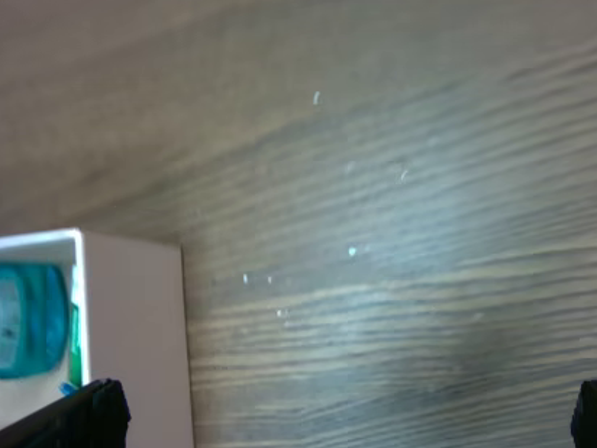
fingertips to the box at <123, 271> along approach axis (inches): 6
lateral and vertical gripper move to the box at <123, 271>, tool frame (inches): left by 5; down by 2
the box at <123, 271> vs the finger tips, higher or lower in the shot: higher
